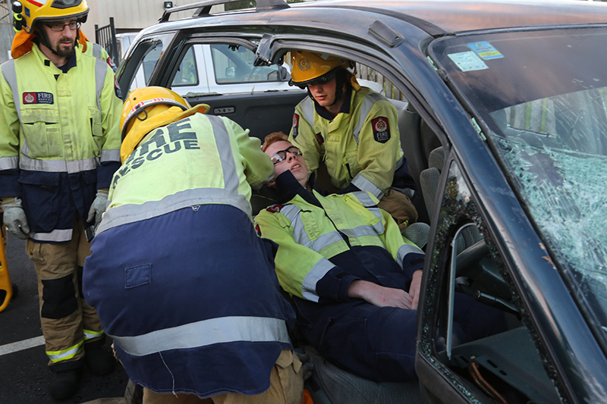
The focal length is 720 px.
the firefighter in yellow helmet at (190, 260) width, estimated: 0.6 m.
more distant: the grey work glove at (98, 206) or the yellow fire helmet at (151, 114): The grey work glove.
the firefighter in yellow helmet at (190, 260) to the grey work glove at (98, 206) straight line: 1.2 m.
